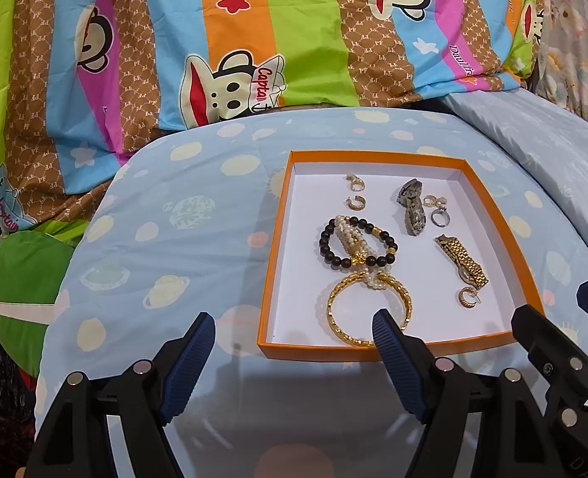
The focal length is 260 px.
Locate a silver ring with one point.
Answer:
[440,218]

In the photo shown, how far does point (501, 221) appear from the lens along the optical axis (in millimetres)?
184

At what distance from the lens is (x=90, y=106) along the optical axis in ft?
1.244

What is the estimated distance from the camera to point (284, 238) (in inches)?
8.73

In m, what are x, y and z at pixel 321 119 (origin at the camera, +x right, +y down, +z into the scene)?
(0.046, -0.196, 0.392)

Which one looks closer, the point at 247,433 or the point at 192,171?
the point at 247,433

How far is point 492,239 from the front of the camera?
0.198 m

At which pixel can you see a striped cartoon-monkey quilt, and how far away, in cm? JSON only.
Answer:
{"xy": [229, 55], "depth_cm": 39.3}

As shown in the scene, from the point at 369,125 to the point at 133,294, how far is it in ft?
1.281

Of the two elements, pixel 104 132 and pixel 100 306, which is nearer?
pixel 100 306

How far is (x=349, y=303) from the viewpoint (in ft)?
0.592

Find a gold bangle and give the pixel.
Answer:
(334,326)

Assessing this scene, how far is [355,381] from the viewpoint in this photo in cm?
14.3

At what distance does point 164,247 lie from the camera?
23.1 centimetres

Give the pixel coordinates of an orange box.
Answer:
[528, 282]

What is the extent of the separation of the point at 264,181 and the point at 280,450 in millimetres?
257

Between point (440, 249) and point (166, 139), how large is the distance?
1.500 ft

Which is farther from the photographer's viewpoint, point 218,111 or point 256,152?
point 218,111

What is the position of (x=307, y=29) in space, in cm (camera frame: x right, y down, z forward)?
(2.9, -42.1, 39.5)

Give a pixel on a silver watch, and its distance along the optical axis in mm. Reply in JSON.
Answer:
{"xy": [412, 208], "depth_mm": 221}

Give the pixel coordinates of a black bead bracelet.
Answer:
(325, 247)

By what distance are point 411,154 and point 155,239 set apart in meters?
0.293

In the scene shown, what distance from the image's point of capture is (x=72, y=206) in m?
0.388
